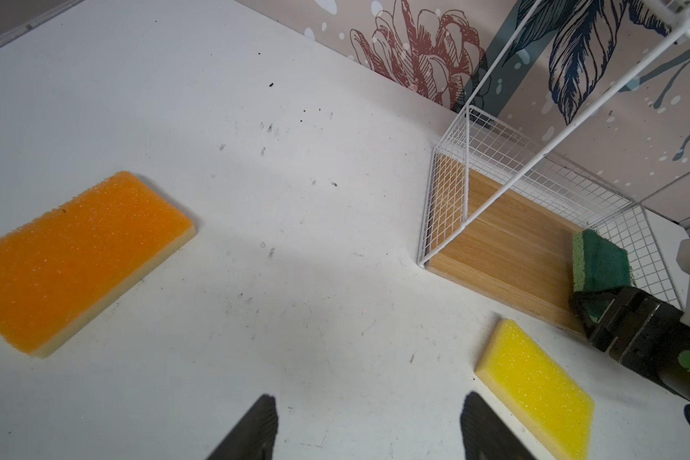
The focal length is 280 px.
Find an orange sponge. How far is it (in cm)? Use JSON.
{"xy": [50, 274], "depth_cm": 17.9}
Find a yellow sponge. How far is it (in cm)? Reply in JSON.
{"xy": [526, 380], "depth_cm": 27.4}
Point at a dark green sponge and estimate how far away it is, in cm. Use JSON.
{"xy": [601, 270], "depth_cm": 36.1}
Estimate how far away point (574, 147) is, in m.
0.579
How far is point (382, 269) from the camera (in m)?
0.296
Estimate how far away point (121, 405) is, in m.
0.177
